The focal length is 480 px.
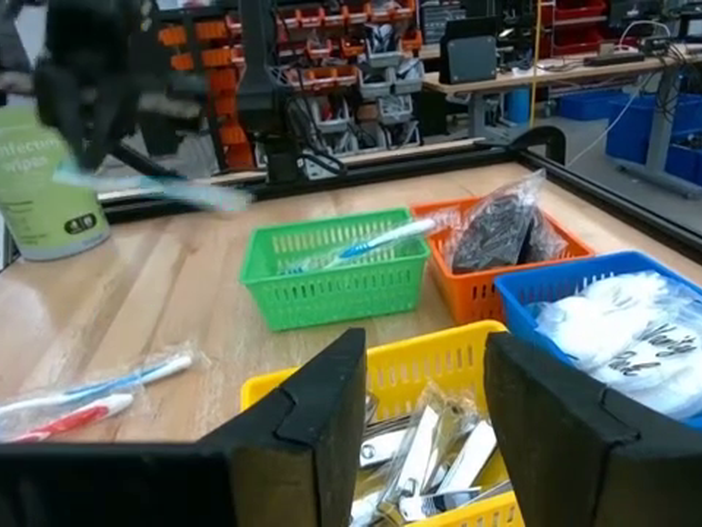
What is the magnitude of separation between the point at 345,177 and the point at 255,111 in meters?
0.170

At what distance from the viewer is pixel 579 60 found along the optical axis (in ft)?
8.643

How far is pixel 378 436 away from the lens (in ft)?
0.859

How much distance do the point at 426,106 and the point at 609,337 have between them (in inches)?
110.69

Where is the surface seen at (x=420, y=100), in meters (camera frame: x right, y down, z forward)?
(0.397, -0.926, 2.682)

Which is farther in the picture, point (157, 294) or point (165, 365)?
point (157, 294)

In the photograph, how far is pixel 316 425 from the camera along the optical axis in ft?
0.208

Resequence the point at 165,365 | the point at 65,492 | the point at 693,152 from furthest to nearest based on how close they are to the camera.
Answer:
1. the point at 693,152
2. the point at 165,365
3. the point at 65,492

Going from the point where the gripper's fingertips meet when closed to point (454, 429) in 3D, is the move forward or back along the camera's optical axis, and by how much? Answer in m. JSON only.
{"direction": "forward", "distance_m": 0.147}

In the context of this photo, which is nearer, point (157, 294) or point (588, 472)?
point (588, 472)

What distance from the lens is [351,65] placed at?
2.355 meters

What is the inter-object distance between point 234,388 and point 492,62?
239.2 centimetres

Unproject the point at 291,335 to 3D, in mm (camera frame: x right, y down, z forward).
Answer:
(-49, 60, 398)

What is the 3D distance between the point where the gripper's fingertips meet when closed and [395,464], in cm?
15.6

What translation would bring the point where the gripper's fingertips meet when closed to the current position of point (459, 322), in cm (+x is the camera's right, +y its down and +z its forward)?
(6.8, 2.6, 25.3)

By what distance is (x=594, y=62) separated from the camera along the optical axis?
2.546 meters

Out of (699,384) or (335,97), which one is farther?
(335,97)

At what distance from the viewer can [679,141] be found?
3.184 m

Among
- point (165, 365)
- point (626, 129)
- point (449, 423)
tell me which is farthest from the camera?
point (626, 129)

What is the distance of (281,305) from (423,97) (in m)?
2.627

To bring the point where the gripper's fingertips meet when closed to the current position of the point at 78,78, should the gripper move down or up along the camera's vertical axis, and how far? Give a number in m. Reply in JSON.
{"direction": "up", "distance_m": 0.159}

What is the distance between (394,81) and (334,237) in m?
2.068

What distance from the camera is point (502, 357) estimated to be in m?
0.090

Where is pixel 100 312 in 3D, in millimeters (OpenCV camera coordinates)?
(-247, 48, 478)

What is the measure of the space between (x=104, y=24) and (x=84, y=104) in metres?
0.061

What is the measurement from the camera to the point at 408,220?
17.76 inches

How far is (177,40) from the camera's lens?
250.9cm
